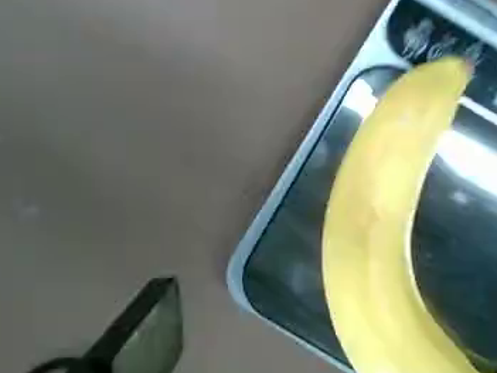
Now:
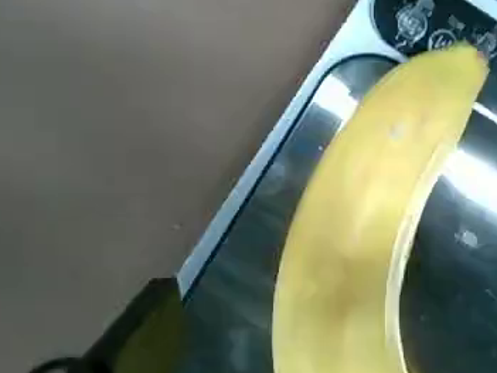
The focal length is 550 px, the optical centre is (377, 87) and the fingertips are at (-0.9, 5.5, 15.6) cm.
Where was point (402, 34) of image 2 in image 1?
[409, 48]
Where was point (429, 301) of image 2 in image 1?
[433, 241]
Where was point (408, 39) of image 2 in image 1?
[413, 51]
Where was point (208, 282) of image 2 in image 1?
[274, 230]
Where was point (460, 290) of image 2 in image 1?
[454, 235]
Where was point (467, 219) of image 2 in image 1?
[457, 183]
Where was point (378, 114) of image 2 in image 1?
[391, 108]
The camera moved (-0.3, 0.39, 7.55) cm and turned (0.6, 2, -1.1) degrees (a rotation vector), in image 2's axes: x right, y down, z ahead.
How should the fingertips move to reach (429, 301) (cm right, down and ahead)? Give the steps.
Same point in image 1: (433, 241)
Lens distortion: small
Without the rotation = (433, 241) rotated by (-0.6, -2, 1.1) degrees = (411, 248)
Disparity in y = 248 − 301 = -53 px
Pixels from centre = 248 − 87 = 161 px
Depth = (focal length × move down − pixels from centre × move ahead) / disparity = (550 × 0.39 − 161 × 7.55) / (-53) = (214.5 − 1215.55) / (-53) = -1001.05 / (-53) = 18.9 cm
Right of the camera = (x − centre x) × depth / focal length = (429 − 377) × 18.9 / 550 = 1.8 cm
Down from the camera = (y − centre y) × depth / focal length = (301 − 87) × 18.9 / 550 = 7.4 cm
Offset = (right, down, depth) − fingertips = (1.8, 7.4, 18.9) − (-0.9, 5.5, 15.6) = (2.7, 1.9, 3.3) cm
Between the fingers? no
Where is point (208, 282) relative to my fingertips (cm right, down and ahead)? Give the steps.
Same point in image 1: (274, 230)
Lens distortion: small
Without the rotation = (274, 230) rotated by (-0.6, -2, 1.1) degrees = (251, 235)
Disparity in y = 235 − 282 = -47 px
Pixels from centre = 235 − 87 = 148 px
Depth = (focal length × move down − pixels from centre × move ahead) / disparity = (550 × 0.39 − 148 × 7.55) / (-47) = (214.5 − 1117.4) / (-47) = -902.9 / (-47) = 19.2 cm
Right of the camera = (x − centre x) × depth / focal length = (208 − 377) × 19.2 / 550 = -5.9 cm
Down from the camera = (y − centre y) × depth / focal length = (282 − 87) × 19.2 / 550 = 6.8 cm
Offset = (right, down, depth) − fingertips = (-5.9, 6.8, 19.2) − (-0.9, 5.5, 15.6) = (-5.0, 1.3, 3.6) cm
Between the fingers? no
